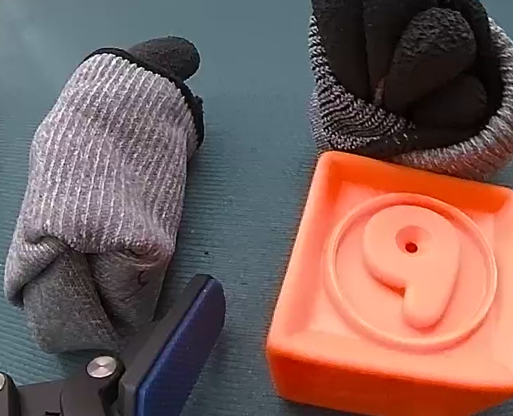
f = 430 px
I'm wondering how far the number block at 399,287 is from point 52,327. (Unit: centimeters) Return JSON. {"value_cm": 9.7}
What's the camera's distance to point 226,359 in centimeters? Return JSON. {"value_cm": 12.7}
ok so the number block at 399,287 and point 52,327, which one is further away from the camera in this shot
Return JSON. {"value": "point 52,327"}
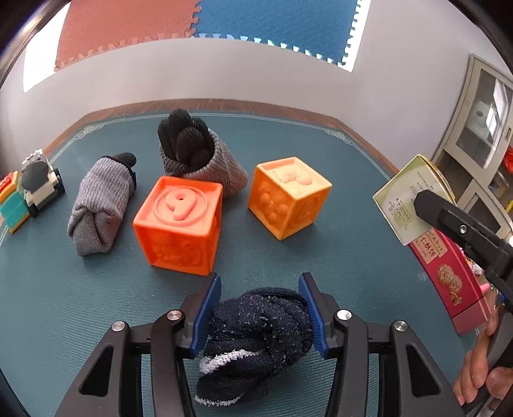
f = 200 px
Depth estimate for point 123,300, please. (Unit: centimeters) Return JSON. {"value_cm": 11.8}
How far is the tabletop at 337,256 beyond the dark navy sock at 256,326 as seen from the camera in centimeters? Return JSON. {"value_cm": 10.9}
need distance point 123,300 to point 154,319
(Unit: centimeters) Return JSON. {"value_cm": 3.1}
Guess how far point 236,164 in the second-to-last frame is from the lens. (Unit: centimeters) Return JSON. {"value_cm": 17.3}
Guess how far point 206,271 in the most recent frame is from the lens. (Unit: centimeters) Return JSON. {"value_cm": 14.2}
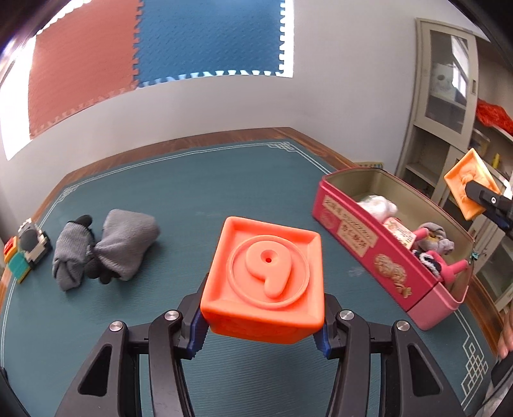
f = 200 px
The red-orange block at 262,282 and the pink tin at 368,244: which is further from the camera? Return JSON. {"value": "pink tin"}
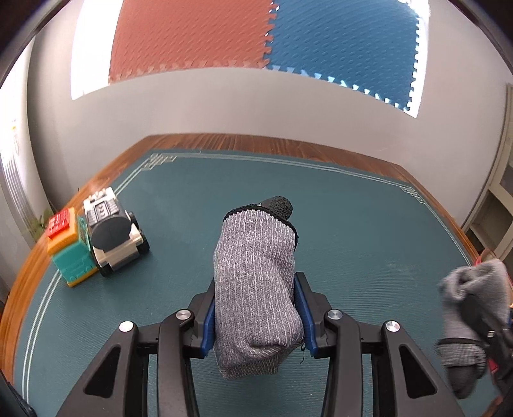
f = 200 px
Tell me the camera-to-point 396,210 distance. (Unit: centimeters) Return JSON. {"value_cm": 33.8}
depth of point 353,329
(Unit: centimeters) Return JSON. {"value_cm": 6.5}
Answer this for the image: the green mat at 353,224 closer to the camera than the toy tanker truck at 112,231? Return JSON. {"value": false}
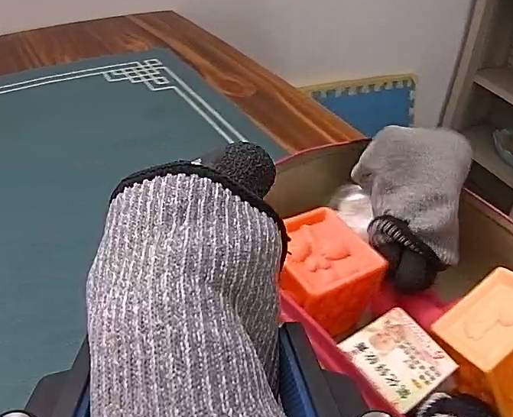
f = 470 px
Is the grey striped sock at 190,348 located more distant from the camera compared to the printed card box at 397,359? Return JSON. {"value": false}
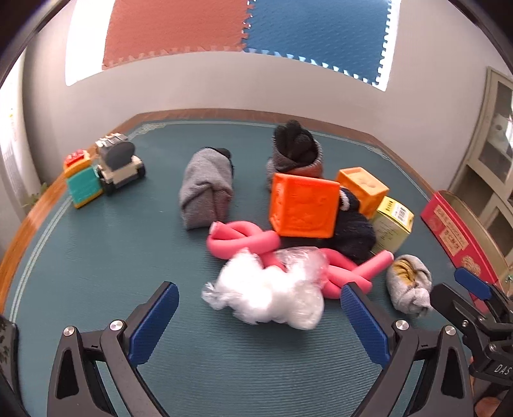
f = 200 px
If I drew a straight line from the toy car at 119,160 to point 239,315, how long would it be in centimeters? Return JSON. {"value_cm": 23.2}
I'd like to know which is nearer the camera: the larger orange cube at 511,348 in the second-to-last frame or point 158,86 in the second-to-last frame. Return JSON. {"value": "larger orange cube at 511,348 in the second-to-last frame"}
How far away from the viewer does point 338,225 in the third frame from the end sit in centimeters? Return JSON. {"value_cm": 27.5}
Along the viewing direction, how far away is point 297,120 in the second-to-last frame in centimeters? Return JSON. {"value_cm": 46.8}
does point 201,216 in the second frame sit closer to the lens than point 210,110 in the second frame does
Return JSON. {"value": true}
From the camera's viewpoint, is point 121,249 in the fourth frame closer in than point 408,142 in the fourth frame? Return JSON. {"value": true}
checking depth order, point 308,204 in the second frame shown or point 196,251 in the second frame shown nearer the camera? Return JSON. {"value": "point 196,251 in the second frame shown"}
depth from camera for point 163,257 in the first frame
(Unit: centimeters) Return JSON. {"value_cm": 11.9}
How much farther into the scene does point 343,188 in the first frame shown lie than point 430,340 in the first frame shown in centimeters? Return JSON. {"value_cm": 2.4}
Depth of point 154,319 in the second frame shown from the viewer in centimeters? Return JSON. {"value_cm": 11.6}
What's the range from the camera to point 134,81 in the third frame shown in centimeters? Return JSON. {"value_cm": 45.2}
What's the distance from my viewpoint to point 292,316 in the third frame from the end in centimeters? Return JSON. {"value_cm": 7.8}
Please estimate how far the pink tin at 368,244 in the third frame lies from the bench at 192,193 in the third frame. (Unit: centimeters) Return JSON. {"value_cm": 29.1}
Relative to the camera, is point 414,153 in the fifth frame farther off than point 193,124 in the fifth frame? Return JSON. {"value": false}
